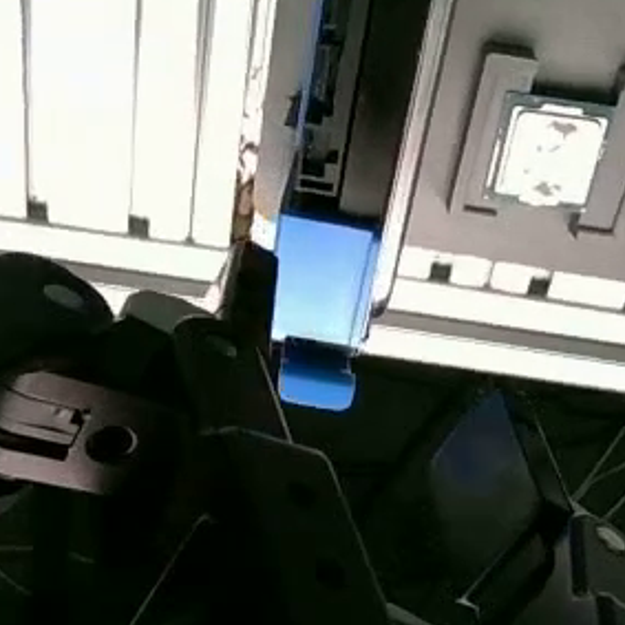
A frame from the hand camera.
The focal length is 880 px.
(1) Would a 0.02 m slot accommodate the processor chip at (x=548, y=140) widthwise? (yes/no)
Solution: No
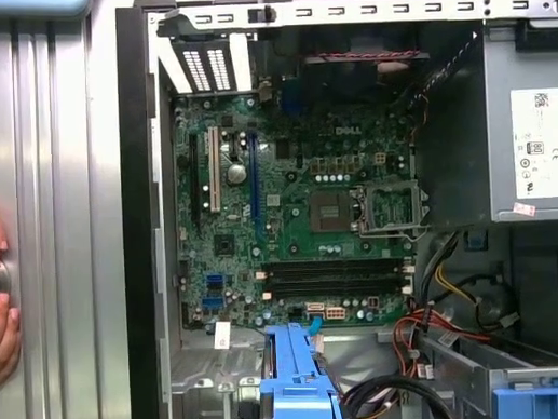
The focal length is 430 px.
(2) Would a 0.6 m slot accommodate the motherboard at (x=300, y=214) widthwise? (yes/no)
Solution: Yes
